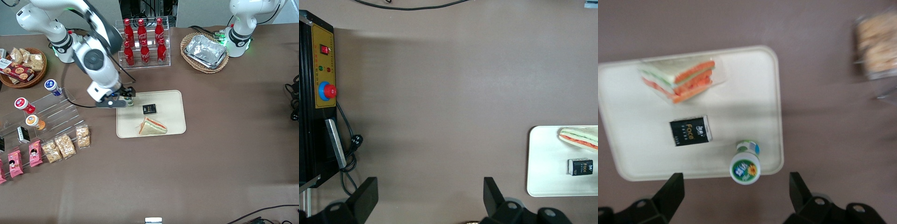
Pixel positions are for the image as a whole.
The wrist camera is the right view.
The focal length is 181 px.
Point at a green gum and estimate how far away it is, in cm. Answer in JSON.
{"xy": [745, 167], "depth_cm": 30.7}
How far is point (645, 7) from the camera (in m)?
0.340
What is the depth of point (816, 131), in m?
0.376
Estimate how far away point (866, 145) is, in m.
0.377
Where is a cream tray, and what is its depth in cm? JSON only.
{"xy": [636, 140], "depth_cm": 40.4}
